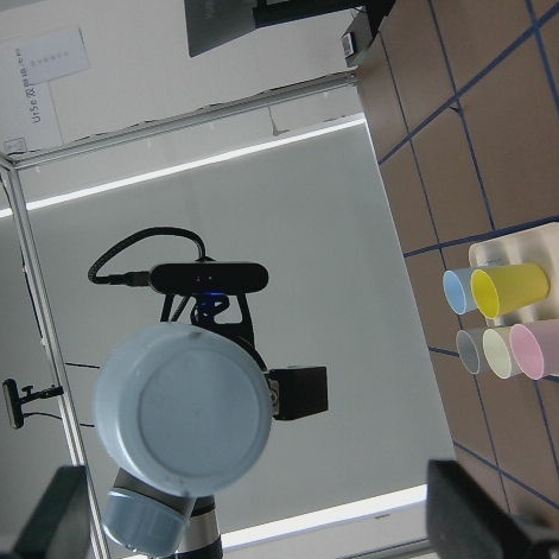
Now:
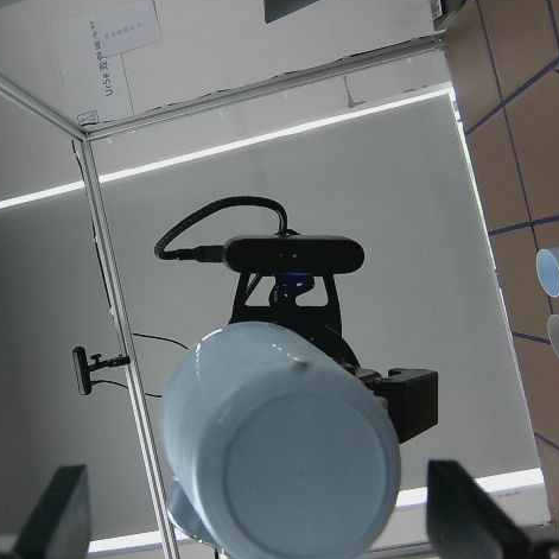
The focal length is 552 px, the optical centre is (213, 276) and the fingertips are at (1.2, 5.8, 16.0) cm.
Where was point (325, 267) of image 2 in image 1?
[238, 287]
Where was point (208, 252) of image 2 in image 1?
[136, 277]
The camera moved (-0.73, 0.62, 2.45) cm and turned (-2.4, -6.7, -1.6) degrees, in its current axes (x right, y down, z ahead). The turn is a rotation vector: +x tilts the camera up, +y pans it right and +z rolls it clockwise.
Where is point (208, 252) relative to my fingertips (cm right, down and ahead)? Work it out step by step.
Same point in image 1: (136, 277)
Lens distortion: small, but the parallax is too slight for a reliable depth
Estimated depth ≈ 36.5 cm
Right of the camera = (x − centre x) × depth ÷ focal length = (208 − 213) × 36.5 ÷ 552 = -0.3 cm
Down from the camera = (y − centre y) × depth ÷ focal length = (252 − 276) × 36.5 ÷ 552 = -1.6 cm
From the fingertips = (right, down, depth) − fingertips = (-0.3, -1.6, 36.5) − (1.2, 5.8, 16.0) = (-1.5, -7.4, 20.5) cm
Between the fingers? no
